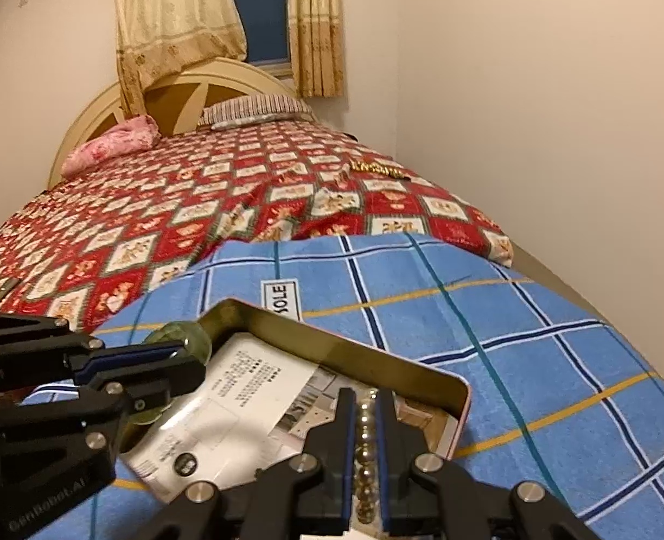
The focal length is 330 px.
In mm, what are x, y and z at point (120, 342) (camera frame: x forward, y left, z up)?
(274, 210, -63)

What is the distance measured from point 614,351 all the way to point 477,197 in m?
1.533

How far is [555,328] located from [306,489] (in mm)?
274

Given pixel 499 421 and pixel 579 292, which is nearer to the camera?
pixel 499 421

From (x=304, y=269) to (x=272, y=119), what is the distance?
1649 millimetres

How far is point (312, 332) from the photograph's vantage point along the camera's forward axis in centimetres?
22.4

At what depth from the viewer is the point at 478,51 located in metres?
1.276

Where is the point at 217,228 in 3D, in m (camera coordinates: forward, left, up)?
(0.466, 0.168, 0.063)

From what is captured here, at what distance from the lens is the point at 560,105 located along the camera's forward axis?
0.938m

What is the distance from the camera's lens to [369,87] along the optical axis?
2.126m

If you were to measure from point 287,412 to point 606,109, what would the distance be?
128.4 cm

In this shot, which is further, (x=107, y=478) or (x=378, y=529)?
(x=378, y=529)

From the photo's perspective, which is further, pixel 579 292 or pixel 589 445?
pixel 579 292

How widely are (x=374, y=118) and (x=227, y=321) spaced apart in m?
2.337

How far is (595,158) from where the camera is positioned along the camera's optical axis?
0.853 metres

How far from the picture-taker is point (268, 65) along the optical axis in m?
1.898

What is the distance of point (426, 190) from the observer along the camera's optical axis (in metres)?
0.628

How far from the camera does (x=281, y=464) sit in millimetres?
74

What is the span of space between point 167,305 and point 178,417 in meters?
0.139

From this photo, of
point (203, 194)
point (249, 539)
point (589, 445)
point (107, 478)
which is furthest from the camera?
point (203, 194)

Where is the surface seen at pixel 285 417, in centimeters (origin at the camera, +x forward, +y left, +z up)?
(21.1, 3.3, -10.0)

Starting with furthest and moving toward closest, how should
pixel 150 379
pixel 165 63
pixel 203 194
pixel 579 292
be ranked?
pixel 165 63
pixel 579 292
pixel 203 194
pixel 150 379

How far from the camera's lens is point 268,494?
0.206ft
